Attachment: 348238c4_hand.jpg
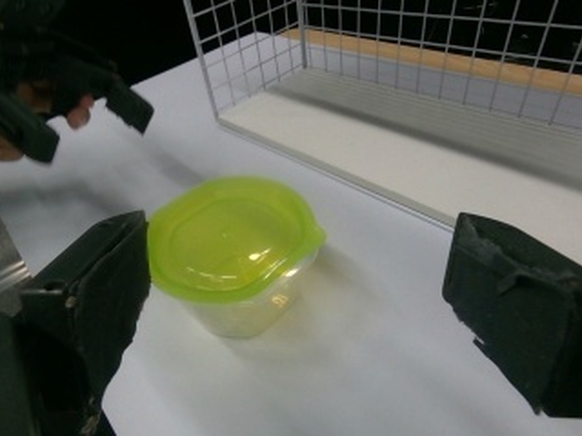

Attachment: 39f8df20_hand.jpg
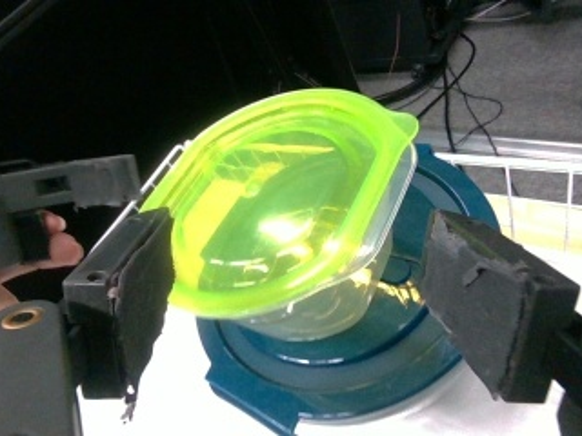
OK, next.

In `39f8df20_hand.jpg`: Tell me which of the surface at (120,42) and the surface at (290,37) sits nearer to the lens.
The surface at (120,42)
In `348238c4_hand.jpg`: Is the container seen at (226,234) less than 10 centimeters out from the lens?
Nope
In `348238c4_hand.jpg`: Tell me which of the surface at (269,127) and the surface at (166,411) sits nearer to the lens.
The surface at (166,411)
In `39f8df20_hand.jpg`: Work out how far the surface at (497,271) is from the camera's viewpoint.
About 7.8 centimeters
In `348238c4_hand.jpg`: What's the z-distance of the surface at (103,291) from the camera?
About 6.8 centimeters
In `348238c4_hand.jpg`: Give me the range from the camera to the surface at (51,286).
About 6.0 centimeters
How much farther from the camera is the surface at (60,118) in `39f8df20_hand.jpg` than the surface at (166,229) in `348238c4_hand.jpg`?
74.3 centimeters
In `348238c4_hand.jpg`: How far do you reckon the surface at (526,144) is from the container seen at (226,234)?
About 27.2 centimeters
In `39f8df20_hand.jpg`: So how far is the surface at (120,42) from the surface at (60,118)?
About 29.0 centimeters
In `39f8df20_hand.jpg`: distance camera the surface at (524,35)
About 153.1 centimeters
